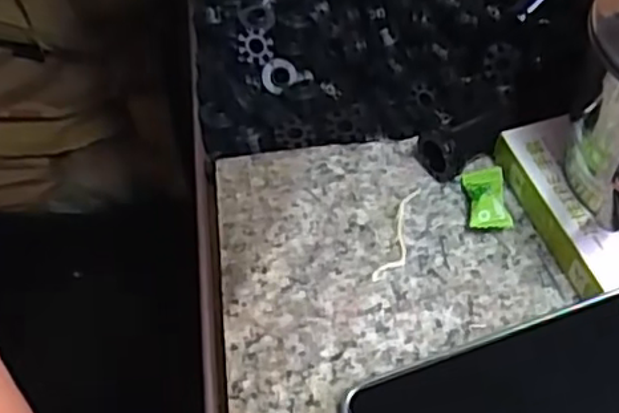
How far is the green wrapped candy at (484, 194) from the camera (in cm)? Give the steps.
Edges: (480, 167), (491, 231)
Actual size ≈ 2.9 cm
Size in the image = sqrt((491 - 480)^2 + (231 - 167)^2) = 65 px
Focal length ≈ 760 px
Distance = focal length * actual size / size in the image = 760 * 2.9 / 65 = 33.9 cm
